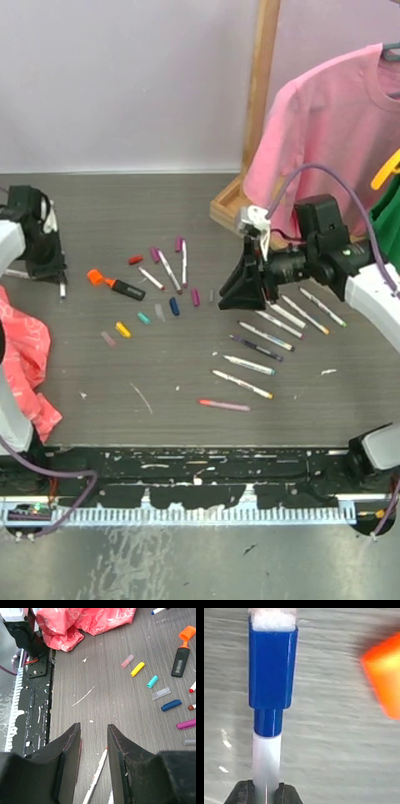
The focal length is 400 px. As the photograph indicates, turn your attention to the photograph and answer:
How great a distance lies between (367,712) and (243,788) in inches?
3.26

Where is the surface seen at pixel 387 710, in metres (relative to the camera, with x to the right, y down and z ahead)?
(0.038, 0.003, 0.182)

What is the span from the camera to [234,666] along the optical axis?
0.557 feet

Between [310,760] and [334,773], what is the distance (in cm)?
1.6

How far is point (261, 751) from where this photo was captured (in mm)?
123

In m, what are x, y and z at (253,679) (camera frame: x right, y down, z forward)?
(-0.013, -0.007, 0.107)

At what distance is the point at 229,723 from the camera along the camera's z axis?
0.593 ft

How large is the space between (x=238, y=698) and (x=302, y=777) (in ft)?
0.179

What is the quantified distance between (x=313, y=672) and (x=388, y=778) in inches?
2.95

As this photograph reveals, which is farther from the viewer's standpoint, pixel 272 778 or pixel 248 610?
pixel 248 610

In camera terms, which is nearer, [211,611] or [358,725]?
[211,611]

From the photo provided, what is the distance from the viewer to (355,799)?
214mm

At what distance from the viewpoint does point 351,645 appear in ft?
0.578

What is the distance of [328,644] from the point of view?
17.4 cm

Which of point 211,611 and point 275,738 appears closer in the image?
point 275,738

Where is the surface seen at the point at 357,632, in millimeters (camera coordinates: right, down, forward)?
(23, -30, 174)

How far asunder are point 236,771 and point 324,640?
0.246ft

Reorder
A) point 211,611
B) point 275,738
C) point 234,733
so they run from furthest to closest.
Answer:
1. point 234,733
2. point 211,611
3. point 275,738

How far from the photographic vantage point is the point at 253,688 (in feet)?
0.358

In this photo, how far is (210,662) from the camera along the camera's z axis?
0.167m

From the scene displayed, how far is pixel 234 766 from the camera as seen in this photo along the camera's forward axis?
19.1cm

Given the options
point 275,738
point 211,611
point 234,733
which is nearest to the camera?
point 275,738

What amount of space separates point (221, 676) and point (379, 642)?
0.069 metres
